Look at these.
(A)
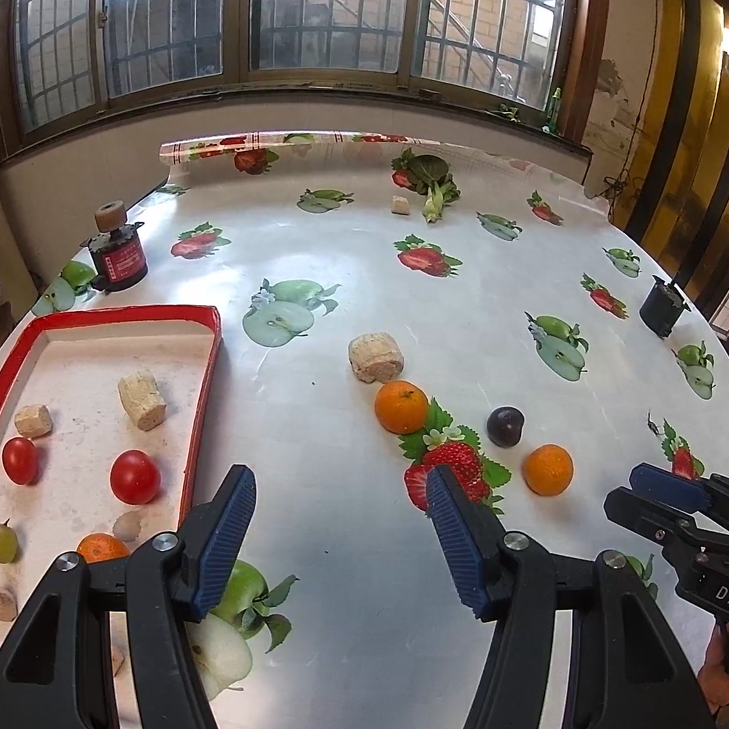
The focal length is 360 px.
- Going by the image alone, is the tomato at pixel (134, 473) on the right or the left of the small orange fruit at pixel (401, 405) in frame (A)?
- Left
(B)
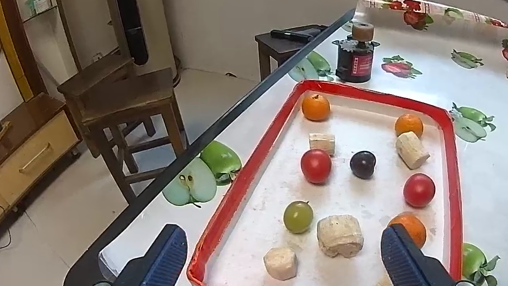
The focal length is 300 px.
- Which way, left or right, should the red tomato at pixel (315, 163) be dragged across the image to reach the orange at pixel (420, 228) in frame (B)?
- Right
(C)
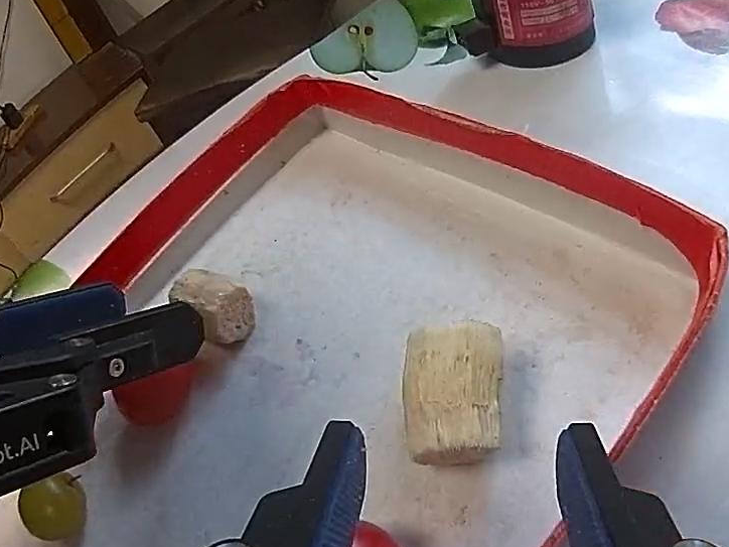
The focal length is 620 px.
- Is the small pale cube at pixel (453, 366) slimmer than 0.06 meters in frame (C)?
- Yes
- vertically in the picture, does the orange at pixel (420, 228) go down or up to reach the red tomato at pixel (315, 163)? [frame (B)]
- Up
